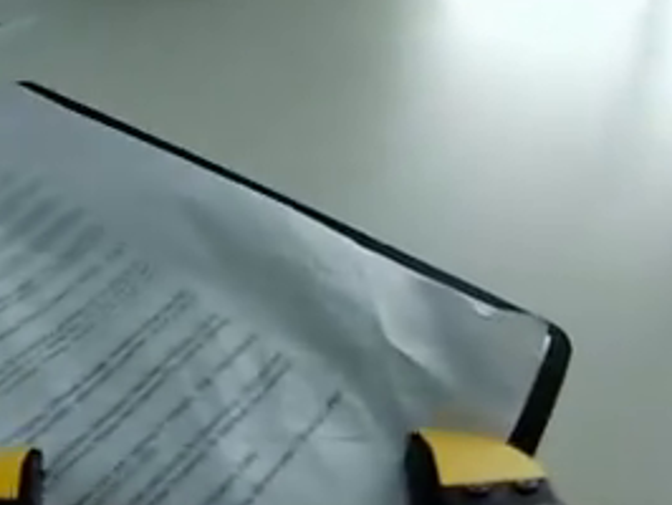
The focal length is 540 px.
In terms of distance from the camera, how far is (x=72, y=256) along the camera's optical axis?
16.5 cm

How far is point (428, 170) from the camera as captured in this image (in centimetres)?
23.3

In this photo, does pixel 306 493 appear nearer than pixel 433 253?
Yes

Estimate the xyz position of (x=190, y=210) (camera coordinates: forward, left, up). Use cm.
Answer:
(18.7, 5.2, 1.5)

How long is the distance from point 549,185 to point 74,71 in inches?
10.83

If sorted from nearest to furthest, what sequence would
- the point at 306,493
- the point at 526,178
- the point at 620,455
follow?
the point at 306,493 → the point at 620,455 → the point at 526,178

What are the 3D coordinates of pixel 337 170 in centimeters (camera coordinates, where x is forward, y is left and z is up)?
(22.7, -0.1, 3.5)

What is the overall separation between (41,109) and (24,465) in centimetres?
22.0

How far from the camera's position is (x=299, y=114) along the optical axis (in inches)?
10.17

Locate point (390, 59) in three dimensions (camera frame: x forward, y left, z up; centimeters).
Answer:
(31.7, -3.7, 11.9)

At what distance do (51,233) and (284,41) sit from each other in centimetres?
21.4

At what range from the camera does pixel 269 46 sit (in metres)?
0.320

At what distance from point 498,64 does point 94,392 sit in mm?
309

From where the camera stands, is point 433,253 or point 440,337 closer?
point 440,337

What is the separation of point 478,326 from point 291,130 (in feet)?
0.445

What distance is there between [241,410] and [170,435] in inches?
0.76

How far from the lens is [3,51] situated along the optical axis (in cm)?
30.9

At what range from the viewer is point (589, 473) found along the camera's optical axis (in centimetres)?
13.5

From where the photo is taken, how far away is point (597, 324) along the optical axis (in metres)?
0.176

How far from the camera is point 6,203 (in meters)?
0.182

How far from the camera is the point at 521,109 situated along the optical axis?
0.283 m

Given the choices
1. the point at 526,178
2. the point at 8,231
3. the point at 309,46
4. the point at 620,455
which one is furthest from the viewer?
the point at 309,46

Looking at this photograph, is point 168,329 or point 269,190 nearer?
point 168,329
